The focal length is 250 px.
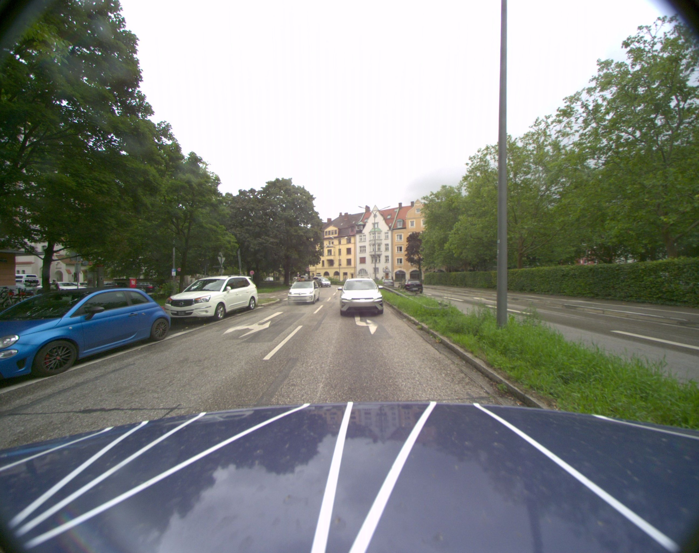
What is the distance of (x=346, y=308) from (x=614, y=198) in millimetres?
16650

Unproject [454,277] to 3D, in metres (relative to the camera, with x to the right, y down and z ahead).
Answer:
(13.39, -0.16, 31.67)

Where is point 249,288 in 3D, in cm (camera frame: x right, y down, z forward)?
(-522, 48, 1260)

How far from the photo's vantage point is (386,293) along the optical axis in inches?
642

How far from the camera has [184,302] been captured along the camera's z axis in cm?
893

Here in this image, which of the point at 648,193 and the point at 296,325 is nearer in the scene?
the point at 296,325

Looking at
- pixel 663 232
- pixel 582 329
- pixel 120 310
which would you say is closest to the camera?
pixel 120 310

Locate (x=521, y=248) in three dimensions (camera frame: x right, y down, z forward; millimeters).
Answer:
(17359, -3078, 24988)

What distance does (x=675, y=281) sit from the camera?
401 inches

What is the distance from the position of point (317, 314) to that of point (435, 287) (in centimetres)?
2396

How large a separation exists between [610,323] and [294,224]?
33.6 metres

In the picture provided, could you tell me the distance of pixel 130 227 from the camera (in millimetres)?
9655

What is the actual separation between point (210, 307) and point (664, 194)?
2064cm

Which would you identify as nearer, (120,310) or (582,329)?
(120,310)

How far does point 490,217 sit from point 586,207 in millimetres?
11443

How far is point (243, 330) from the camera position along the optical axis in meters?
8.39

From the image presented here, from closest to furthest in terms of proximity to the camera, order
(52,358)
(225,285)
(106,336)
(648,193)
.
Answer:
(52,358) → (106,336) → (225,285) → (648,193)

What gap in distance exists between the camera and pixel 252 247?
96.9 feet

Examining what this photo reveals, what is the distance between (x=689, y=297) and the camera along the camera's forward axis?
386 inches

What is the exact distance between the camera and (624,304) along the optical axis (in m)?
11.9

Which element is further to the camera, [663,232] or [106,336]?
[663,232]

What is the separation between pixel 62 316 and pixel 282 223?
28.9 metres

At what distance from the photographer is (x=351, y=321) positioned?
9332 mm
